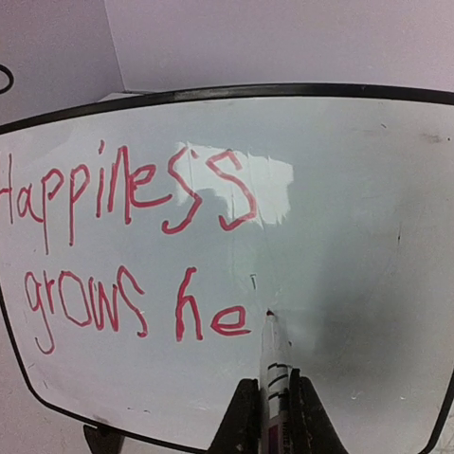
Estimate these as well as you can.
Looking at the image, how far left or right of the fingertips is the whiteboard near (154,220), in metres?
Measured sideways from the fingers, the position of the whiteboard is 0.057 m to the left.
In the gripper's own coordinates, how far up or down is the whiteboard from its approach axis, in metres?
The TCP, moving up or down in the tool frame to center on the whiteboard, needs to go 0.027 m up.
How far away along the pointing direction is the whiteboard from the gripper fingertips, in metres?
For the fingertips to be even with the whiteboard, the arm must advance 0.069 m.
